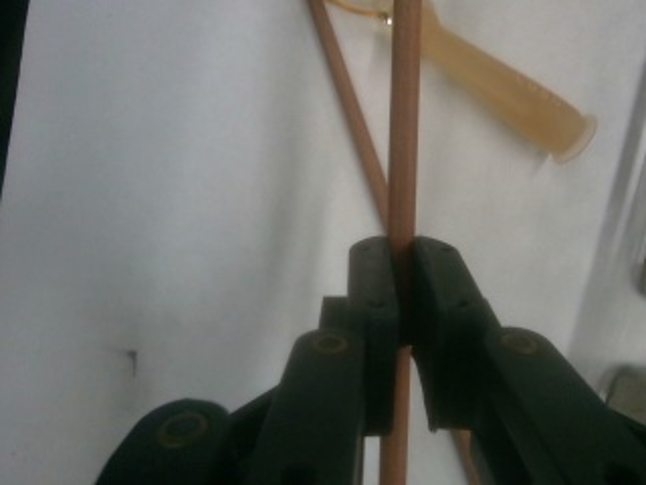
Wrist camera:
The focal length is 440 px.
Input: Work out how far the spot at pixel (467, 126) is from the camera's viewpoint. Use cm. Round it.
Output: It's about 16cm away.
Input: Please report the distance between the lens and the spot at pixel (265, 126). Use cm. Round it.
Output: Approximately 15cm.
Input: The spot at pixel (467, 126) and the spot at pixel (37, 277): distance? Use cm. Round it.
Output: The distance is about 16cm.
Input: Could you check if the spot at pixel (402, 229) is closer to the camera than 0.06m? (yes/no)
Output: no
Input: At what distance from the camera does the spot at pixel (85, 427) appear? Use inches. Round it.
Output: Estimated at 6in.
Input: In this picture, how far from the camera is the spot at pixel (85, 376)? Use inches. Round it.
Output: The spot at pixel (85, 376) sits about 6in away.
